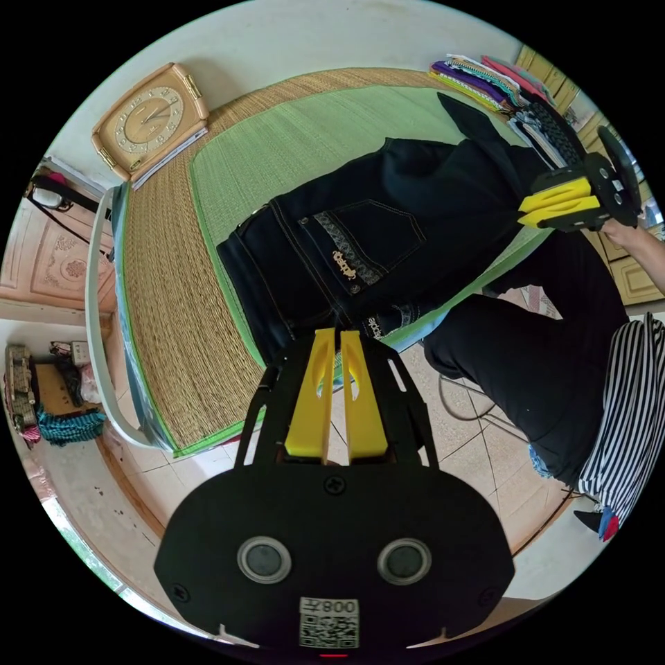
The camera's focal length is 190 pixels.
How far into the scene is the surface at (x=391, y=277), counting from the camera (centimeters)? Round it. 29 cm
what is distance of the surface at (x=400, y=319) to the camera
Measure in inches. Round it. 12 in
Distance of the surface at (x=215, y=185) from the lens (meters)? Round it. 0.34 m
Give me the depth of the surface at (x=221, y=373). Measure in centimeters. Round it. 33 cm
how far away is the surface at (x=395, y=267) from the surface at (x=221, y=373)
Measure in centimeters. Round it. 36 cm
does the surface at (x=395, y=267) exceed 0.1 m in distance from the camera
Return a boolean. True
